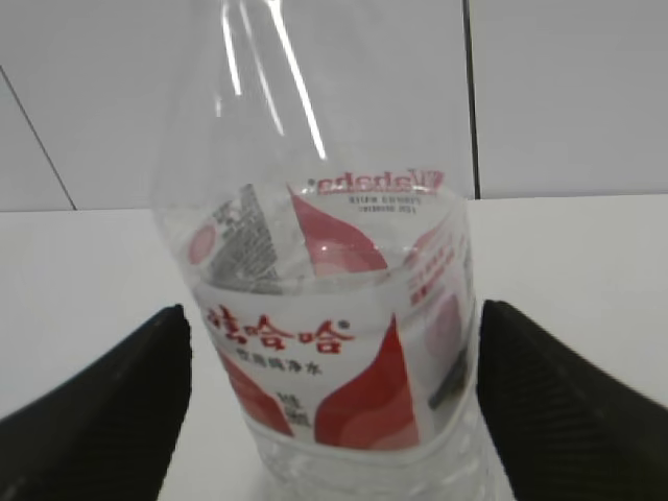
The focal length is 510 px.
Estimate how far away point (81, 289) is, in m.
0.41
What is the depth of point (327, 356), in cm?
9.9
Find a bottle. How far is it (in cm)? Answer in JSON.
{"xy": [320, 156], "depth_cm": 41.1}
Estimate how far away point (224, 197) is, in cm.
46.6
